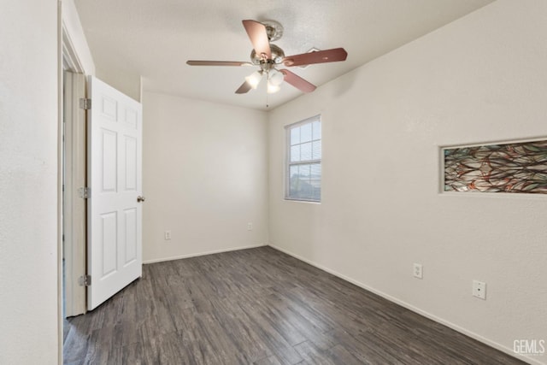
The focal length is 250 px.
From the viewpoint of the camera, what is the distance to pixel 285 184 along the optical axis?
412cm

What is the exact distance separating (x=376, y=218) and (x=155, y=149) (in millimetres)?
3004

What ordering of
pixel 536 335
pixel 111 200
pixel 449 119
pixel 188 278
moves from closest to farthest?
1. pixel 536 335
2. pixel 449 119
3. pixel 111 200
4. pixel 188 278

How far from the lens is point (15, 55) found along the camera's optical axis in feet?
2.88

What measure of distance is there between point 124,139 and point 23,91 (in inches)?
72.3

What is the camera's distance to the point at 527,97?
5.25ft

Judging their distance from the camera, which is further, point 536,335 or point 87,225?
point 87,225

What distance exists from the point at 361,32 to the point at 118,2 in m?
1.87

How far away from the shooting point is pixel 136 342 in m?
1.80

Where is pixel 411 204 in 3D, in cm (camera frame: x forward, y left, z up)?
(224, -124, -20)

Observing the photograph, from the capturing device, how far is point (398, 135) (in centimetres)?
235

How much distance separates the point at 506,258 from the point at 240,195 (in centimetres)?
331

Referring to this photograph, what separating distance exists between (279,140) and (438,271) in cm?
287

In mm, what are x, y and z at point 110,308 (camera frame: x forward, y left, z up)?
(2270, 1483, -1144)

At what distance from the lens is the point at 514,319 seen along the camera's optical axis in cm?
165

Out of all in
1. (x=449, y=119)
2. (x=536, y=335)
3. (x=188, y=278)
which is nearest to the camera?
(x=536, y=335)

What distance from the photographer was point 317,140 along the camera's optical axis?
11.5 feet

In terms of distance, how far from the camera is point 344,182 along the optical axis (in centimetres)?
294

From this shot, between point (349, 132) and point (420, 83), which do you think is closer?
point (420, 83)

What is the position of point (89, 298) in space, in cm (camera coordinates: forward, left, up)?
(219, 162, -102)

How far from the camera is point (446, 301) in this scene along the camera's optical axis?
1.99 meters

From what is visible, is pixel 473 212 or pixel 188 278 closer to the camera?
pixel 473 212

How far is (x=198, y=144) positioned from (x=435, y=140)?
3067mm
